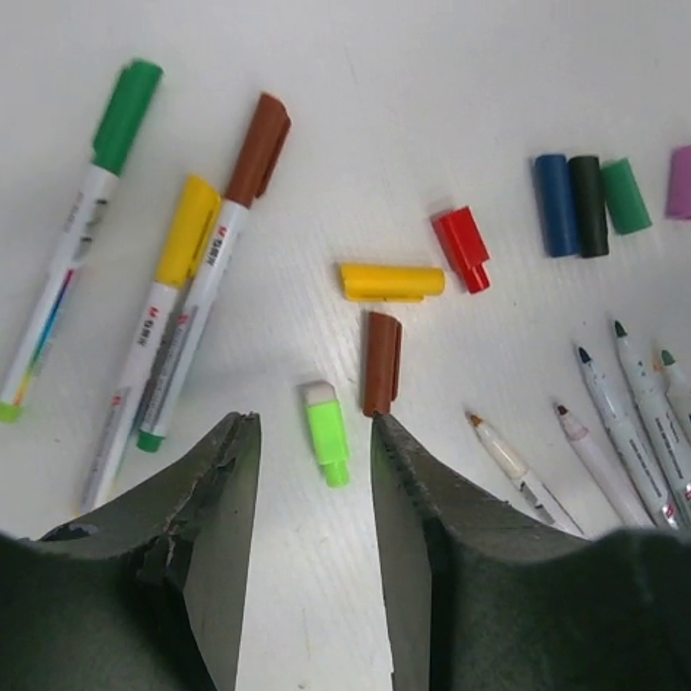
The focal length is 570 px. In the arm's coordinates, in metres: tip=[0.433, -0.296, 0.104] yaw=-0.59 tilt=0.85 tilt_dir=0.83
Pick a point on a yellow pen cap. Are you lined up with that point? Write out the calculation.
Yellow pen cap: pixel (198, 204)
Going straight down, the gripper lands at: (283, 392)
Error right in the picture ≈ -0.033 m
Error up in the picture ≈ 0.071 m
Picture right, in the arm's axes = (cos(yaw), sin(yaw)) = (cos(-0.59), sin(-0.59)) = (0.831, -0.556)
Picture up, in the arm's axes = (-sin(yaw), cos(yaw)) = (0.556, 0.831)
Move = error right × picture right + error up × picture up = -0.033 × (0.831, -0.556) + 0.071 × (0.556, 0.831) = (0.012, 0.077) m
Goal = tip + move = (0.433, -0.296) + (0.012, 0.077) = (0.445, -0.219) m
Length of the move = √(0.012² + 0.077²) = 0.078 m
Lined up (within 0.02 m)? 0.078 ≥ 0.02, so no
